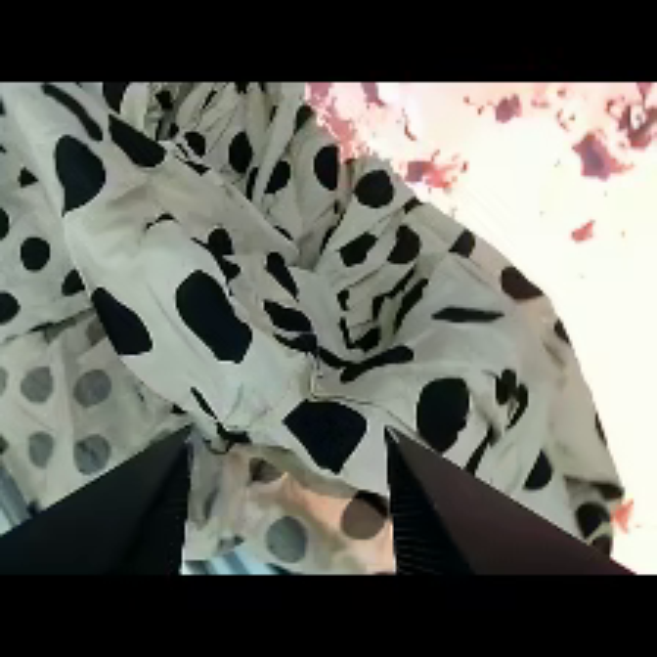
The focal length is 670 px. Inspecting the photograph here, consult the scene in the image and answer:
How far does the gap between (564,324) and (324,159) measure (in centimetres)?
17.8

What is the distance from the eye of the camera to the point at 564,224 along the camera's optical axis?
1.305 feet

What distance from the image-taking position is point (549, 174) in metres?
0.406

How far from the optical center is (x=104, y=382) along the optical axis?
48.8 cm

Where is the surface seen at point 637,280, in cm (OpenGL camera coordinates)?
(19.8, 4.7, -38.1)

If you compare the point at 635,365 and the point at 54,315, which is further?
the point at 54,315

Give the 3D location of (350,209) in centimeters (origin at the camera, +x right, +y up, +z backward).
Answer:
(4.0, 9.5, -41.5)

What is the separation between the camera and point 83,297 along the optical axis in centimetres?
50.1

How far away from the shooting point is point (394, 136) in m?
0.444

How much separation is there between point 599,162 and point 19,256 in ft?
1.366

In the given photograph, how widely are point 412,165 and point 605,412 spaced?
19.2cm

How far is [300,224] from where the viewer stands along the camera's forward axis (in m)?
0.429

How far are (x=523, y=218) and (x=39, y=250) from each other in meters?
0.355

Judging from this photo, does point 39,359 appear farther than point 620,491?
Yes

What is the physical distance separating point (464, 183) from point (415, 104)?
2.66 inches

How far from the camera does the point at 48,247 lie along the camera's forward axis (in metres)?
0.522

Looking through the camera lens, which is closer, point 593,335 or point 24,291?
point 593,335

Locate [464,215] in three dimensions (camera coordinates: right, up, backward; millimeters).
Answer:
(111, 92, -418)

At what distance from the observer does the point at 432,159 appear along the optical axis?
1.416ft

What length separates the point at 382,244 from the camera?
0.413m

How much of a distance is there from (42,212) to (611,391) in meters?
0.424
